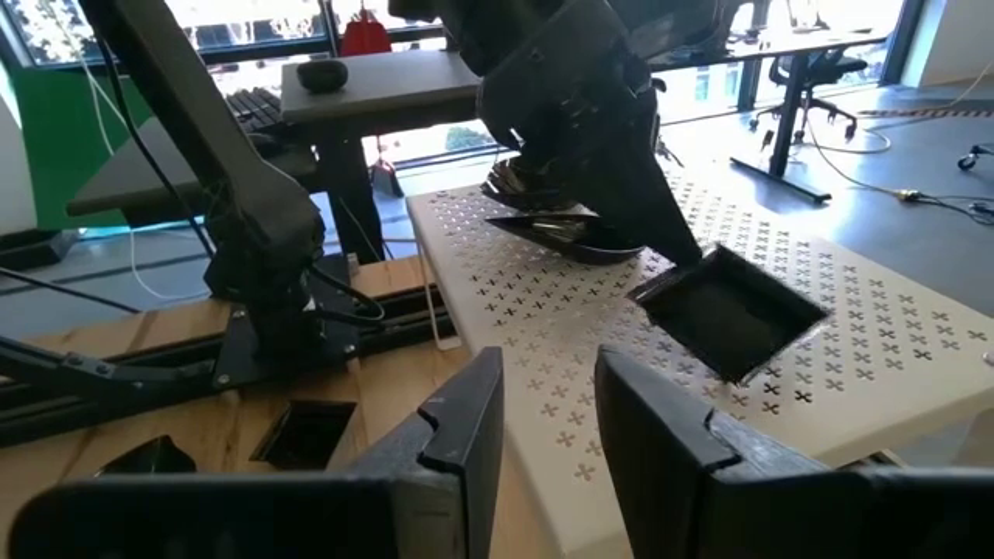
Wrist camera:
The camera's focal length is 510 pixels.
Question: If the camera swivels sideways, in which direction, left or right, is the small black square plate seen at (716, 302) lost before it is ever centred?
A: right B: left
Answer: B: left

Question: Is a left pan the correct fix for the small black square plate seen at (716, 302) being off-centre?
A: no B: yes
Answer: A: no

